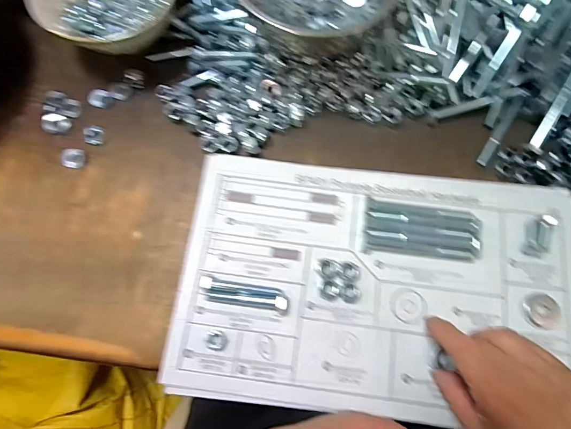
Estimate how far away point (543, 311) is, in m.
0.336
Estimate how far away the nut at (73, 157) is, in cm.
39.1
